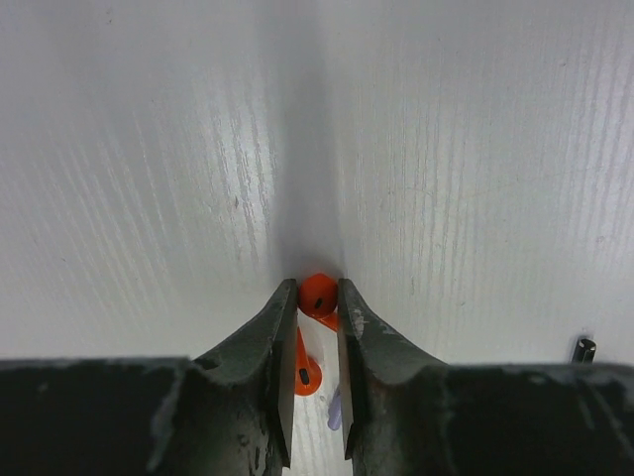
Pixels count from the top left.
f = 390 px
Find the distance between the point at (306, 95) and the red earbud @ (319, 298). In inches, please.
about 2.8 in
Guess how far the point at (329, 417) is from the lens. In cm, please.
about 17.8 cm
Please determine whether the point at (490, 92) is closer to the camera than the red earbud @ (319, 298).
yes
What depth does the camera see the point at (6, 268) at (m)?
about 0.148 m
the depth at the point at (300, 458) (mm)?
about 195 mm
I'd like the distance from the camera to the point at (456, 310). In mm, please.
about 152 mm
